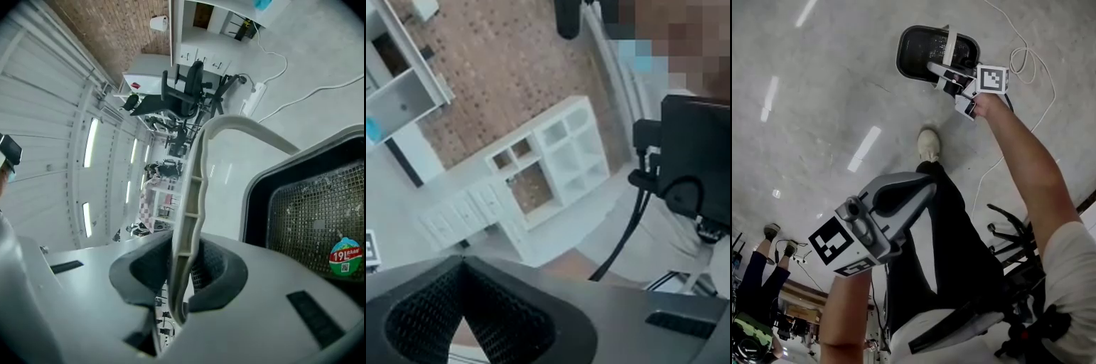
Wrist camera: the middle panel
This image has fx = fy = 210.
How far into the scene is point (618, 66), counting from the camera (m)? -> 2.166 metres
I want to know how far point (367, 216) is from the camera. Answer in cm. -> 81.3 centimetres
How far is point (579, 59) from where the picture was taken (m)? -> 2.128 metres
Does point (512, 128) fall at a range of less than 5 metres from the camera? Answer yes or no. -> Yes
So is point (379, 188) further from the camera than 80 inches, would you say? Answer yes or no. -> No
